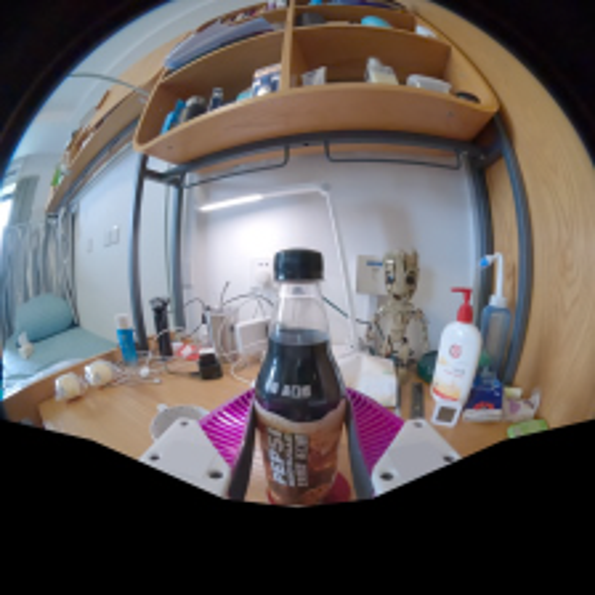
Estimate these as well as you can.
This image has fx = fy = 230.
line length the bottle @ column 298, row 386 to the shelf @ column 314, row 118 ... 46.8 cm
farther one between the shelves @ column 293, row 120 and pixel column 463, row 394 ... the shelves @ column 293, row 120
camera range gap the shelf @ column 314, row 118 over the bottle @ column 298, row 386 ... 25.1 cm
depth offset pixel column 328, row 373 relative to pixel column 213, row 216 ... -53.4 cm
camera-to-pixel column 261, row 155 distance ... 51.0 cm
